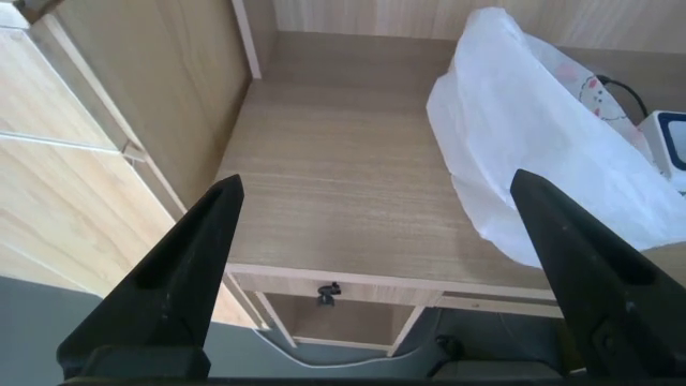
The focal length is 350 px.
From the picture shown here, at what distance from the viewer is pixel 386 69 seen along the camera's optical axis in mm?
572

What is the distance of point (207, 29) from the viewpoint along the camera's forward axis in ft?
1.392

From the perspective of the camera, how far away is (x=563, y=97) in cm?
31.3

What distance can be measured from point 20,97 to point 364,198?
33.5 cm

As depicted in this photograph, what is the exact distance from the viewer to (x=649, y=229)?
0.292m

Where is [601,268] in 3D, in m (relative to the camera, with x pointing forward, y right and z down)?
(0.083, 0.063, 0.017)

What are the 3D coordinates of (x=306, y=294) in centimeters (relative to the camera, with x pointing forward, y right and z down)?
(48.0, -4.6, 13.0)

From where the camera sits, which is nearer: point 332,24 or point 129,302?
point 129,302

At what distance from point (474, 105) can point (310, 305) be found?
0.671 meters

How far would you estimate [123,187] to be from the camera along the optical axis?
388 millimetres

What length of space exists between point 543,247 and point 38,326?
1392 mm

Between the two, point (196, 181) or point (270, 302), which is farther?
point (270, 302)

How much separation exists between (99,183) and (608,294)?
45.4cm

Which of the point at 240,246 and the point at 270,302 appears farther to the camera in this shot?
the point at 270,302

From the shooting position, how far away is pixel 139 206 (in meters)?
0.419

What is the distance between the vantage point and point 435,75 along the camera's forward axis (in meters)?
0.566

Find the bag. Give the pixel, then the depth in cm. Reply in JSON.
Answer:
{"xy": [547, 128], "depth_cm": 32.4}

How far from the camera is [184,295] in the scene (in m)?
0.085
